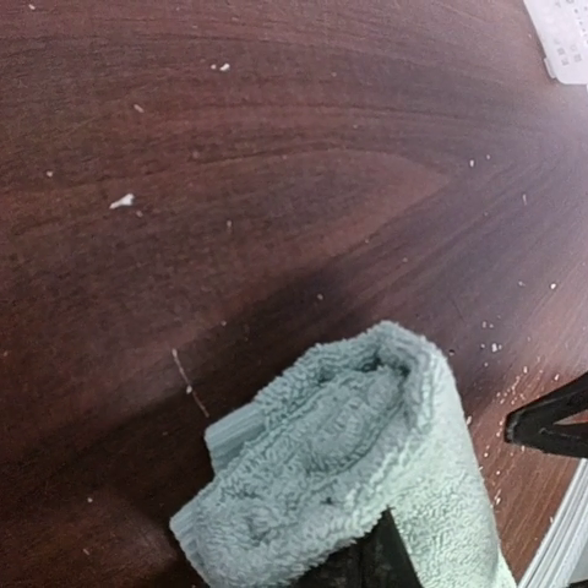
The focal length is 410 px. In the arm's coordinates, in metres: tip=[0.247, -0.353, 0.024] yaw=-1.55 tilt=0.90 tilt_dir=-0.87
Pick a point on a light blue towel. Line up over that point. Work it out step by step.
Light blue towel: pixel (358, 434)
Spot straight below the gripper: (360, 520)
Offset right in the image ≈ -0.010 m
Offset up in the image ≈ 0.026 m
Image right, in the arm's axes = (cos(yaw), sin(yaw)) = (cos(-1.55), sin(-1.55)) = (0.021, -1.000)
Image up, in the arm's axes = (-sin(yaw), cos(yaw)) = (1.000, 0.021)
Move = offset right × image right + offset up × image up = -0.010 × (0.021, -1.000) + 0.026 × (1.000, 0.021) = (0.026, 0.011) m
New position = tip + move = (0.247, -0.353) + (0.026, 0.011) = (0.273, -0.342) m
Length of the move = √(0.026² + 0.011²) = 0.028 m
Lined up before the move (within 0.02 m)? 0.028 ≥ 0.02, so no
